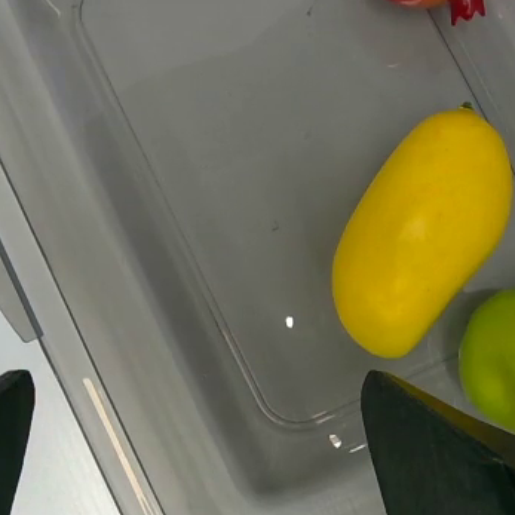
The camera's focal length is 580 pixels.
Would a small pan to the right move the grey translucent bin at pixel (171, 119) closer to the edge of the picture?
Yes.
Is the fruit at pixel (428, 221) neither left of the centre nor in the exact middle of the photo?
Yes.
